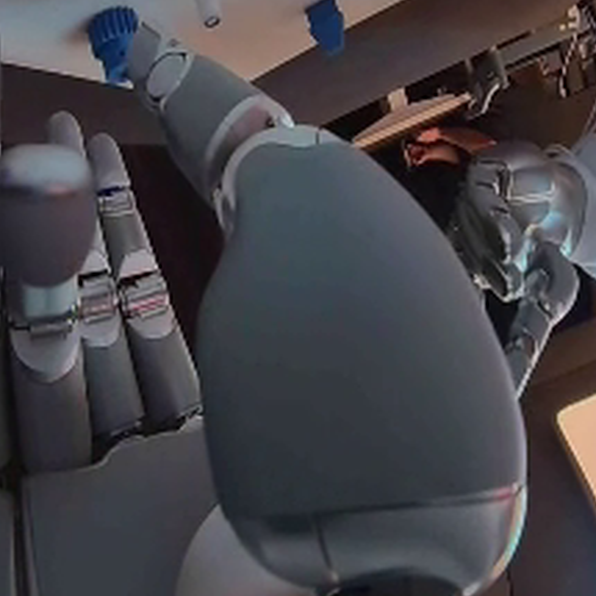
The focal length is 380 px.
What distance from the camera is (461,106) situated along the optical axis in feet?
4.441

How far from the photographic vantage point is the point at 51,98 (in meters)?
0.159

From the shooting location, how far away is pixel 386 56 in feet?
1.190

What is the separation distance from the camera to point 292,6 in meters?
0.178

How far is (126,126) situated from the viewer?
0.831ft

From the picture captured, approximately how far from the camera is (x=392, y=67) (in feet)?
1.395

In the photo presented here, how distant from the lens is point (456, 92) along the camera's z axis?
1353mm

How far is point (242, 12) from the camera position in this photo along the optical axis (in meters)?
0.161
